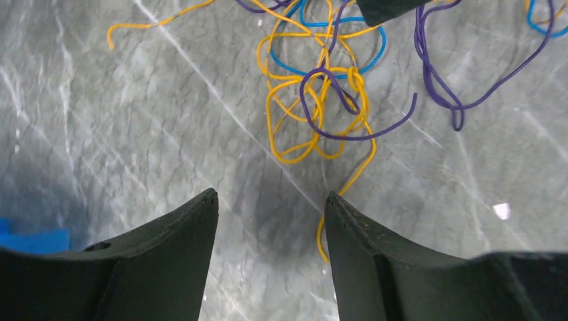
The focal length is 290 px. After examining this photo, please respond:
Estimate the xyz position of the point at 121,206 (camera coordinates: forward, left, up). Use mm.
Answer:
(183, 103, -28)

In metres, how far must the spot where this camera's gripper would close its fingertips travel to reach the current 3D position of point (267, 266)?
0.05

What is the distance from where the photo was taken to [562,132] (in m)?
0.16

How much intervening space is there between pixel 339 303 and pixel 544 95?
0.551 ft

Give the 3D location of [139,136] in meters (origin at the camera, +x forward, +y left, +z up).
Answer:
(0.183, 0.091, 0.017)

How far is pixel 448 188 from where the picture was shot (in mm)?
168

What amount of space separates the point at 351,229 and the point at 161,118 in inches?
5.60

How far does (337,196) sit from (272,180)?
2.11 inches

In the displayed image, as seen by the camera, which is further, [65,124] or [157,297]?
[65,124]

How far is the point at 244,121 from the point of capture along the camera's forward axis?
0.584 feet

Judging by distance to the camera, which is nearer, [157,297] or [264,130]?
[157,297]

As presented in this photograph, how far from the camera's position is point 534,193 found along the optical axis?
164mm

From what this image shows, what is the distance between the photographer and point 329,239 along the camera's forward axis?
0.13m

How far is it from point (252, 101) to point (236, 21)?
52 millimetres

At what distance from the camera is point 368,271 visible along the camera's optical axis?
73mm

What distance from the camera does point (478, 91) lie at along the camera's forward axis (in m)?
0.17

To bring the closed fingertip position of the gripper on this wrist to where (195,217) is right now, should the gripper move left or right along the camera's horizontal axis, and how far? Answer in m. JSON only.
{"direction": "left", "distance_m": 0.027}

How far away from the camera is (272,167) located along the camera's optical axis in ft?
0.58

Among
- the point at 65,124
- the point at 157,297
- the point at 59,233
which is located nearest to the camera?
the point at 157,297

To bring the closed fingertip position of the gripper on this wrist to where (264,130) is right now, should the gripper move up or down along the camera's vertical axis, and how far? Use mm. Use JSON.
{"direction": "up", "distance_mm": 37}

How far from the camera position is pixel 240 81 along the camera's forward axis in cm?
17.8

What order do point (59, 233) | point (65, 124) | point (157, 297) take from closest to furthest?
point (157, 297) → point (59, 233) → point (65, 124)

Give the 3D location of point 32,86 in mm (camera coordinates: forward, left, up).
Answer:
(189, 166, 50)

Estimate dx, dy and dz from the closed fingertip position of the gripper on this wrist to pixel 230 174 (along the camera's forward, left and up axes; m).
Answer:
(0.029, 0.026, 0.010)

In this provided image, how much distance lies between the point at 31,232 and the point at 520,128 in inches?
12.20
